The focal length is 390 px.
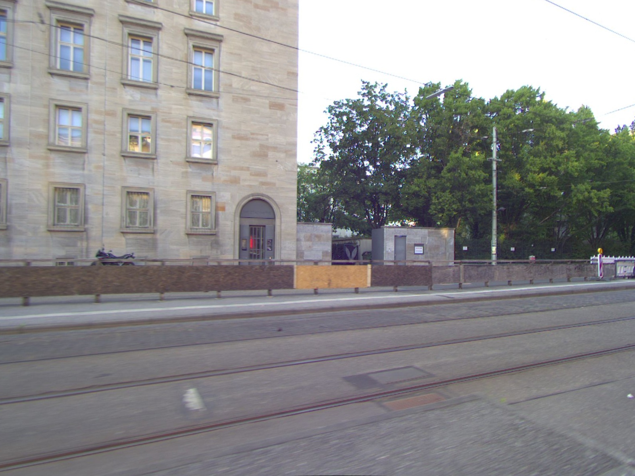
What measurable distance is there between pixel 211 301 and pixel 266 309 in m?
1.69

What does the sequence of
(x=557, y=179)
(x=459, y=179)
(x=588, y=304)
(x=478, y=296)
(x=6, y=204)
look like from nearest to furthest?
1. (x=588, y=304)
2. (x=478, y=296)
3. (x=6, y=204)
4. (x=459, y=179)
5. (x=557, y=179)

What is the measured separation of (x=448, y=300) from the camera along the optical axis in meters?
11.2

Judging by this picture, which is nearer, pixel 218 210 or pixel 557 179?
pixel 218 210

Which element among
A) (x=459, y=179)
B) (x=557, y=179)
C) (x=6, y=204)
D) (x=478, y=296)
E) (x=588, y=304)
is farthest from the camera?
(x=557, y=179)

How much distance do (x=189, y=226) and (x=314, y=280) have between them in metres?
13.7

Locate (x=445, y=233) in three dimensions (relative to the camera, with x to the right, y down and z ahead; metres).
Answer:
(9.71, -0.36, 29.08)

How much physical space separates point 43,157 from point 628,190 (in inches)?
1626

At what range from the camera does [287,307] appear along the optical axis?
29.7ft

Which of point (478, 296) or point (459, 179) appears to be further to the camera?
point (459, 179)

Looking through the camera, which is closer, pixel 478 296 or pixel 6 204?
pixel 478 296

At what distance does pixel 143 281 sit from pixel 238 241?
1424cm

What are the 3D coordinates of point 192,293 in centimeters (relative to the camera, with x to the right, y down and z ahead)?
(-395, 169, 1267)

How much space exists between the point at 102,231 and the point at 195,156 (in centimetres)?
641

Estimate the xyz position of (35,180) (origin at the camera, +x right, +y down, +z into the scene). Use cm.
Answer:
(-1454, -285, 2118)

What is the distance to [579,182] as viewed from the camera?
93.5 feet

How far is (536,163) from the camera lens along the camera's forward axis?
2870cm

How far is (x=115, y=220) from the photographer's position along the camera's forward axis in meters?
22.3

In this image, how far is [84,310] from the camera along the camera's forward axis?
833cm

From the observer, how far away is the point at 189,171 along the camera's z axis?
23.4m

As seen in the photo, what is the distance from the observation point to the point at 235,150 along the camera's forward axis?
79.7 ft

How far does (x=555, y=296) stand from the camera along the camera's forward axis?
39.1 feet

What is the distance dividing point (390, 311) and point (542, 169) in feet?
83.0
